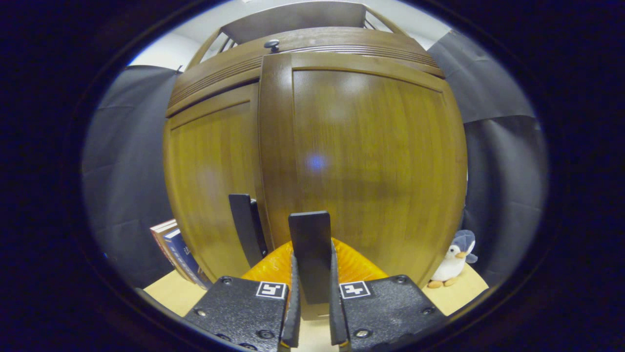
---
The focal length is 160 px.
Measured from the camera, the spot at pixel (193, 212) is 22.7 cm away.
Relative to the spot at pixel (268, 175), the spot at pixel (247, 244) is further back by 3.4 cm.
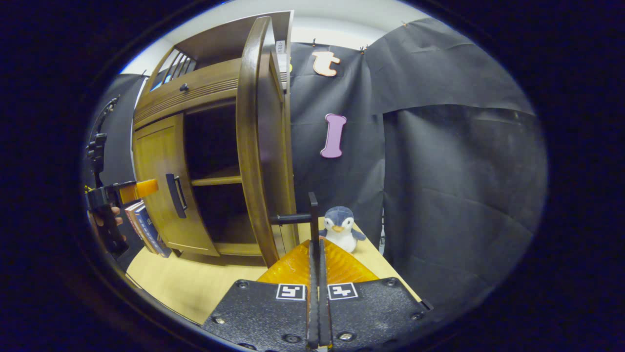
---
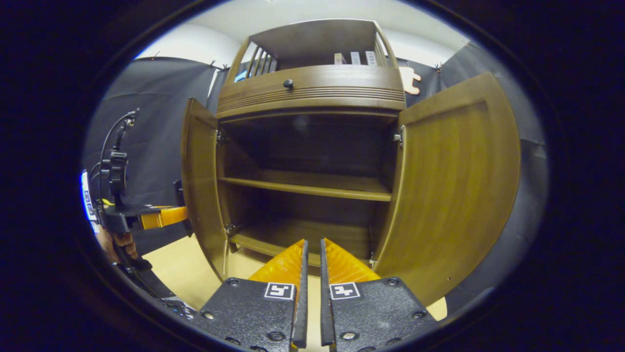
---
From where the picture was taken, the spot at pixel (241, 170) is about 58.2 cm away.
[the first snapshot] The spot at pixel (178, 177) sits 21.4 cm from the camera.
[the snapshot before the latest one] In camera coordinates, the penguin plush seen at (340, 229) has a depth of 48.2 cm.
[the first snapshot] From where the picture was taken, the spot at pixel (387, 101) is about 15.3 cm away.
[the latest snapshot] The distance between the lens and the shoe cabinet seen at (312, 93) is 32.5 cm.
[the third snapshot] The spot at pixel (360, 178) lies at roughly 56.9 cm from the camera.
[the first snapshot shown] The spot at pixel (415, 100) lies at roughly 15.0 cm from the camera.
